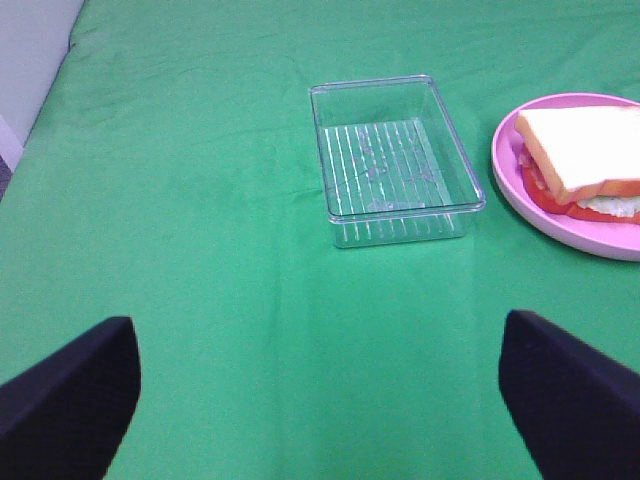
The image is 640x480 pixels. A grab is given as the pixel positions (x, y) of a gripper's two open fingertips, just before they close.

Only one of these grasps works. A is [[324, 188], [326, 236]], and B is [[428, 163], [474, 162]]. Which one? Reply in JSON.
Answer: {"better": "B", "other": "too_narrow"}

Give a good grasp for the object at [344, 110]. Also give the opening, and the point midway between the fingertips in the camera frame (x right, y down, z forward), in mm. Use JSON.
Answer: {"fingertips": [[419, 153], [473, 150]], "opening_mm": 54, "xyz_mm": [129, -67, 496]}

